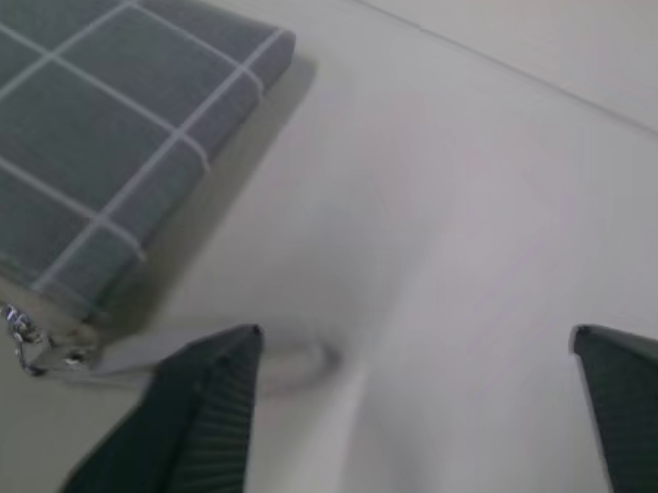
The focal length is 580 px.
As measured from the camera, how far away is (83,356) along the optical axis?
0.161 m

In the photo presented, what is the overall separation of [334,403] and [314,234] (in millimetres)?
56

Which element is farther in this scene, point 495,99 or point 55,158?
point 495,99

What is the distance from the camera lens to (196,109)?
177 millimetres

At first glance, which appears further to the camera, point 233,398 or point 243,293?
point 243,293

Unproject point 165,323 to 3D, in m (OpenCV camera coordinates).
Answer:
(-0.047, 0.022, 0.169)

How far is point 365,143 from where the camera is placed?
212 mm

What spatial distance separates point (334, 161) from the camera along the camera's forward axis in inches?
8.13

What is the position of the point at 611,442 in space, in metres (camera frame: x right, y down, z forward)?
(0.044, 0.030, 0.085)

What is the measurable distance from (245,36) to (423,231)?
0.287ft

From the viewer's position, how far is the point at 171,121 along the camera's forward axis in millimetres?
173

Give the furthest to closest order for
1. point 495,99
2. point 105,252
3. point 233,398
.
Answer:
point 495,99, point 105,252, point 233,398

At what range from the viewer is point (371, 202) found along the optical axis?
198mm

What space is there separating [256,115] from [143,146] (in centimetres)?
5.7

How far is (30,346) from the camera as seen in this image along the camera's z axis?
0.163 metres

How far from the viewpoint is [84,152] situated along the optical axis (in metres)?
0.162

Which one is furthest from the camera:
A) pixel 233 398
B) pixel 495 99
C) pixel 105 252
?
pixel 495 99

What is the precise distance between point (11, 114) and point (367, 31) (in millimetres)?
141

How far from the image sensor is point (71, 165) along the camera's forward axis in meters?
0.159

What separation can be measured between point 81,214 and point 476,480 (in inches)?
4.94

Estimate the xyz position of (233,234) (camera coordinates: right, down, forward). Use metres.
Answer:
(-0.030, -0.003, 0.188)

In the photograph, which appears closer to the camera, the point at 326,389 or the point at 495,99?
the point at 326,389

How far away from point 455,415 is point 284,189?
3.64 inches
